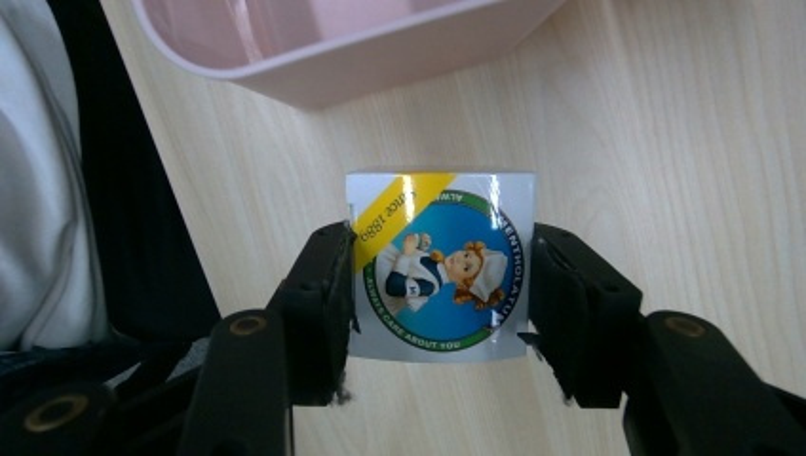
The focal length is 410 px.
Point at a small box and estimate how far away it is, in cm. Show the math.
Location: (443, 223)
Edge pixels: (441, 171), (441, 360)
Size in pixels = 360 - 171 = 189 px
Actual size: about 4.4 cm
Distance = focal length * actual size / size in pixels = 410 * 4.4 / 189 = 9.5 cm
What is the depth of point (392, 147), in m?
0.253
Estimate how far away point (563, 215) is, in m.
0.260
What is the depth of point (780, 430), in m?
0.049
